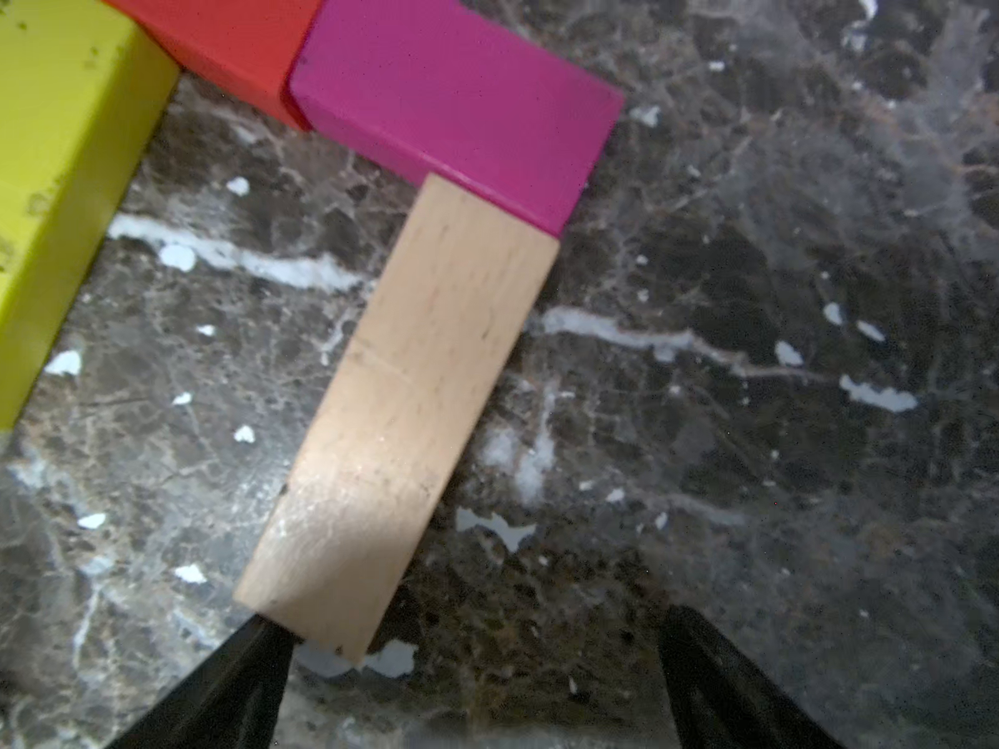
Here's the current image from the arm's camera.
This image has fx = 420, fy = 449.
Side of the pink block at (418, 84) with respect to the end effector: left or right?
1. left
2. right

1

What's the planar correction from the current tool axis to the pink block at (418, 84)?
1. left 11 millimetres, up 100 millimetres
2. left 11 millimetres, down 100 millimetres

1

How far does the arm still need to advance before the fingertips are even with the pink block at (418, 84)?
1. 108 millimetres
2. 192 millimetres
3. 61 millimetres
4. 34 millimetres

4

